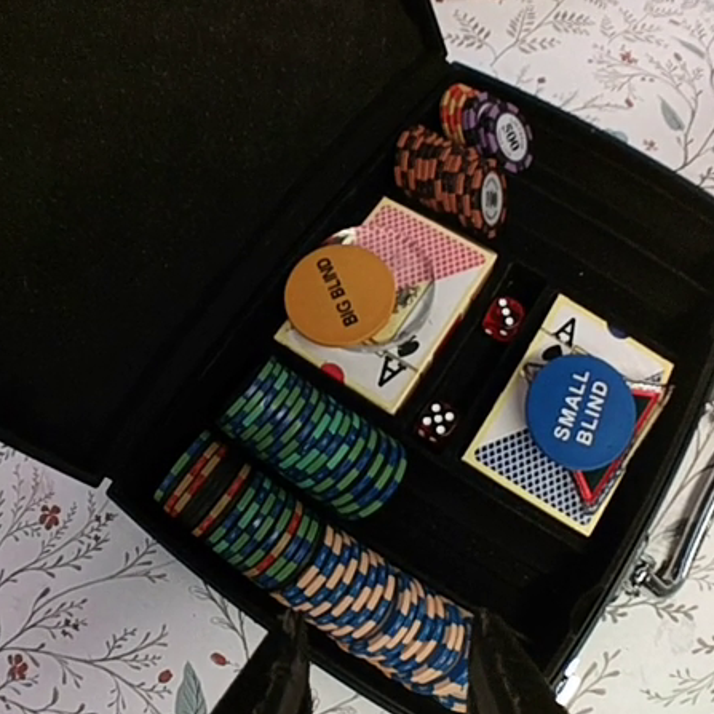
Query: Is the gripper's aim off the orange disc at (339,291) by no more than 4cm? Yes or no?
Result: yes
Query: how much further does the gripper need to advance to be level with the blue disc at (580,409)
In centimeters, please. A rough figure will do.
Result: 12
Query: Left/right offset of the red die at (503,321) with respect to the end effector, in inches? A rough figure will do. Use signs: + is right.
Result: +2
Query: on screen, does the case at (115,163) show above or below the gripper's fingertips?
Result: above
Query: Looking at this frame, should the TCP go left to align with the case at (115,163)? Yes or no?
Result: yes
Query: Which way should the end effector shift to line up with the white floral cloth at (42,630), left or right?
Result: left
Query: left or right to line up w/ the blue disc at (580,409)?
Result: right
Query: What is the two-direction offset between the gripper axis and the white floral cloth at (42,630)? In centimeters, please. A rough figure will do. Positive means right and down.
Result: (-18, +14)
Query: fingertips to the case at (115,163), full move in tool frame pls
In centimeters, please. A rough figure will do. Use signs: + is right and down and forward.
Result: (-10, -8, +13)
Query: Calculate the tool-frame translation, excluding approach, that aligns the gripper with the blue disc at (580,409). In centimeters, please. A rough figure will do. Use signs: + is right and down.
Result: (+8, +2)
